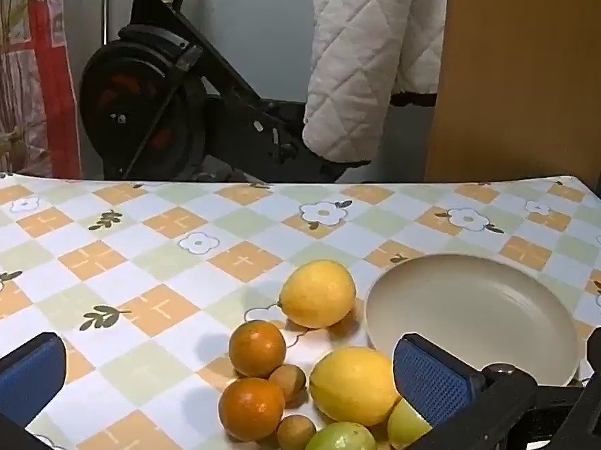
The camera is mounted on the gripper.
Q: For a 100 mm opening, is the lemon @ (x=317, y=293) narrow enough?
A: Yes.
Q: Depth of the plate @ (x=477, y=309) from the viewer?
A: 425 mm.
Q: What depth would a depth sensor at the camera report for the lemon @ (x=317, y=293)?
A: 404 mm.
